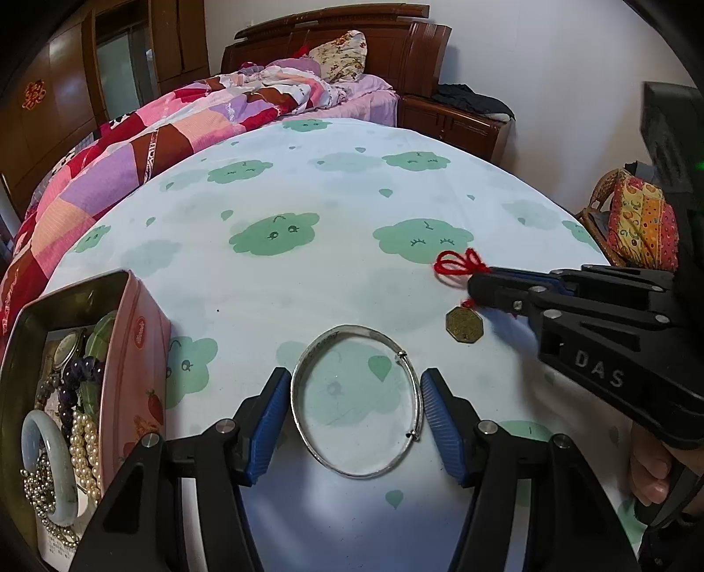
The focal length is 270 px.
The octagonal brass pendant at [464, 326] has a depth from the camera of 14.1 cm.
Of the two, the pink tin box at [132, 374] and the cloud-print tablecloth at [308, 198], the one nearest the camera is the pink tin box.
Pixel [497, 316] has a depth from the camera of 14.4 cm.
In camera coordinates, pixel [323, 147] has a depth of 26.1 cm.
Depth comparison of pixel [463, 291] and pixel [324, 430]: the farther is pixel [463, 291].
